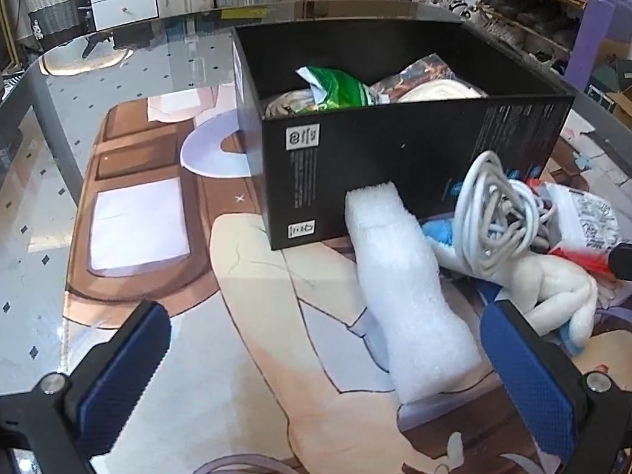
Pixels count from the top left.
open gripper how much for the white foam block at x=434, y=353?
About 28 millimeters
Tell me: the white foam block at x=434, y=353 or the black box at x=306, y=160, which is nearer the camera?
The white foam block
